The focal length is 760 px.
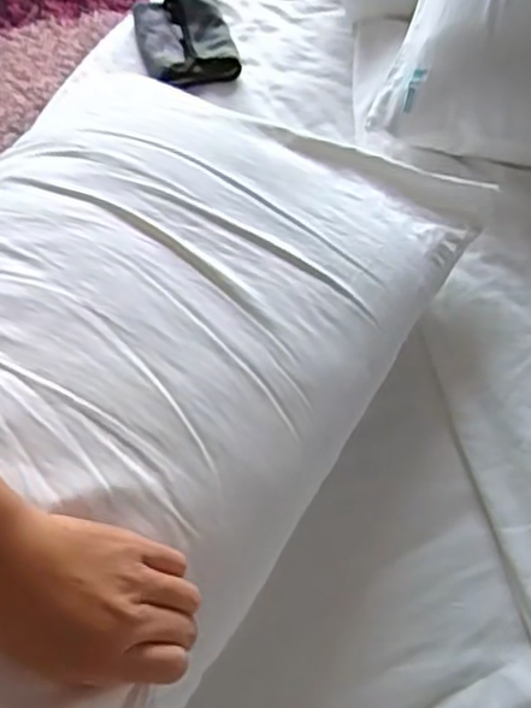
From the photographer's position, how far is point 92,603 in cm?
33.8

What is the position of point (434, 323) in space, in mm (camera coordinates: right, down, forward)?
(161, -25, 741)

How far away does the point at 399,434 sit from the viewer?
67.5 centimetres

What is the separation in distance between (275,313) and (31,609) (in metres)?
0.279

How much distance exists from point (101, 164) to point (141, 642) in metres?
0.383

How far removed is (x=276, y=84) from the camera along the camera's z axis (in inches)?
36.99

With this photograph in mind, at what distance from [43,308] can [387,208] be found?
13.10 inches

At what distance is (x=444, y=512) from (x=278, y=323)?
231mm

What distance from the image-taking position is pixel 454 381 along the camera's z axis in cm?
70.6

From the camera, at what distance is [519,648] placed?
0.579 m

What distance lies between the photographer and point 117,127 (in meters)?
0.640

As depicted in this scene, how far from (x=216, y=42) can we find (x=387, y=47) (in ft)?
0.674

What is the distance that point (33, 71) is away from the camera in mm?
1653

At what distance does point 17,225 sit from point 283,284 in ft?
0.633

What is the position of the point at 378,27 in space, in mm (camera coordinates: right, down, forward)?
(139, -401, 999)

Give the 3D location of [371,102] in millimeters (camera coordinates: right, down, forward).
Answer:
(114, -267, 863)

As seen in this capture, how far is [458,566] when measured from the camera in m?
0.612

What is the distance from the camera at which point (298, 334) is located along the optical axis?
0.544 metres
